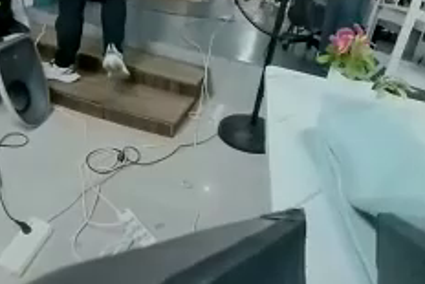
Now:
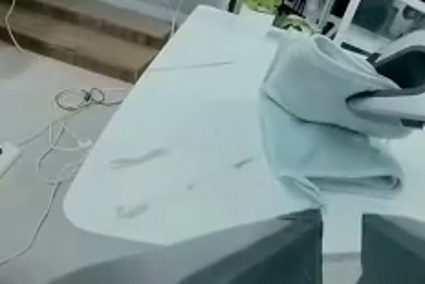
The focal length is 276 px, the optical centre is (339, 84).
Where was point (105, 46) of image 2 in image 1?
[135, 97]
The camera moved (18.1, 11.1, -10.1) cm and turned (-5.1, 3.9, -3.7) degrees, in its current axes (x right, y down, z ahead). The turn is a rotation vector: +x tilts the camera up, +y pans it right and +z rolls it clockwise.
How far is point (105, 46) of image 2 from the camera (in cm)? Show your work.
Match in image 1: (135, 97)
Lens distortion: too large to triangulate
Depth ≈ 140.8 cm
